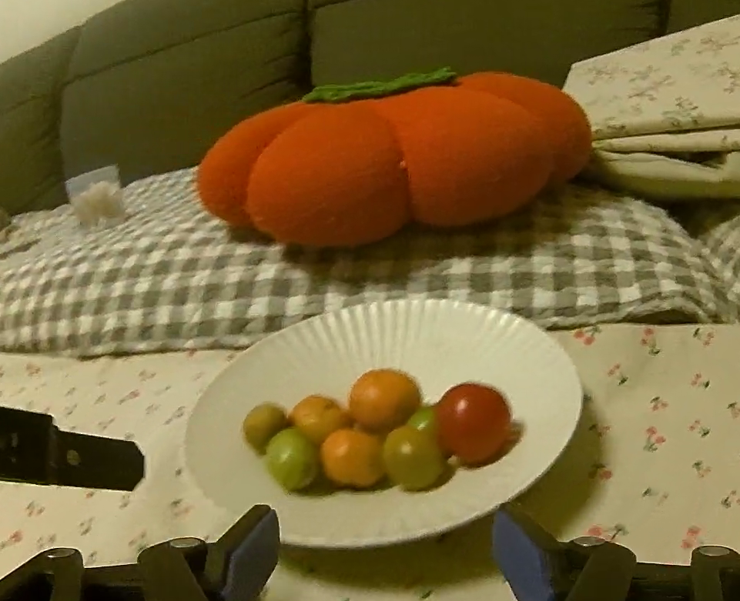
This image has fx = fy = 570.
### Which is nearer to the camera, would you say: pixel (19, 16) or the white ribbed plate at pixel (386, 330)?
white ribbed plate at pixel (386, 330)

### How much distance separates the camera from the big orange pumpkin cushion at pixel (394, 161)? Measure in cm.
41.2

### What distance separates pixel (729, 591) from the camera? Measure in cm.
6.7

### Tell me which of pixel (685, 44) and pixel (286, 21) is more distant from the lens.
pixel (286, 21)

